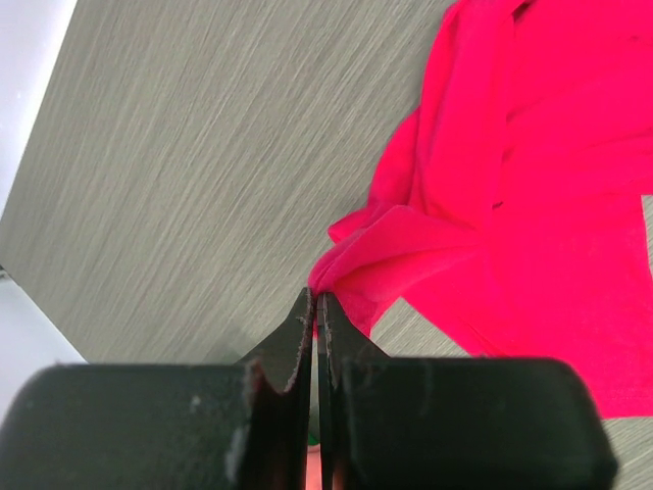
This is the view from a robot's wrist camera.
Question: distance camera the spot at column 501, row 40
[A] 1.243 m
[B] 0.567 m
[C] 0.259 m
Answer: C

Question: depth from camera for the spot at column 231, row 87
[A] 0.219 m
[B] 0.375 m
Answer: B

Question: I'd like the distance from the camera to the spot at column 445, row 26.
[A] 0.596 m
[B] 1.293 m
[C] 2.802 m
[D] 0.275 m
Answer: D

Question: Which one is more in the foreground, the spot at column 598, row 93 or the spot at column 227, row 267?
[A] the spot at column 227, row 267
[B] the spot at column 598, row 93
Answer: B

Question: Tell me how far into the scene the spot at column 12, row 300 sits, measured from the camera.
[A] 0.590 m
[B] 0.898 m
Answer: A

